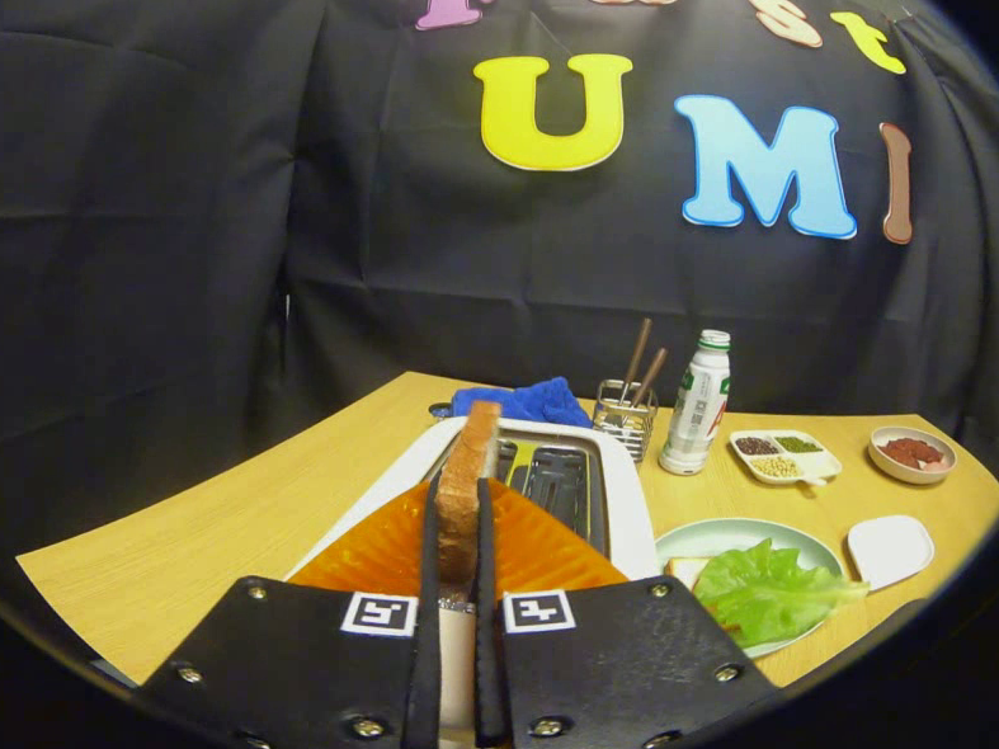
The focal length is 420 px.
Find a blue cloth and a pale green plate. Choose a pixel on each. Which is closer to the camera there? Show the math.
Blue cloth: at (543, 401), depth ≈ 51.2 cm
Pale green plate: at (701, 537), depth ≈ 28.1 cm
Depths: 28.1 < 51.2
Answer: pale green plate
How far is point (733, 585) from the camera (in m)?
0.198
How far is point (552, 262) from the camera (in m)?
0.692
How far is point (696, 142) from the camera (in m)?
0.571
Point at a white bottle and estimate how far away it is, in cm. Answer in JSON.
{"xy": [707, 378], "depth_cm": 40.2}
